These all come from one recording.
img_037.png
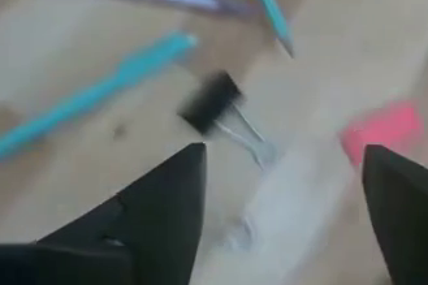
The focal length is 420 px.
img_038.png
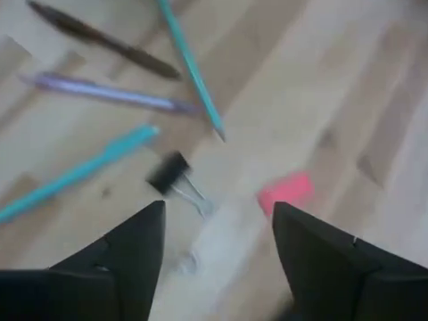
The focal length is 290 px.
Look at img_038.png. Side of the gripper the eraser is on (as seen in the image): right
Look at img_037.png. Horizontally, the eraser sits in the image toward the right.
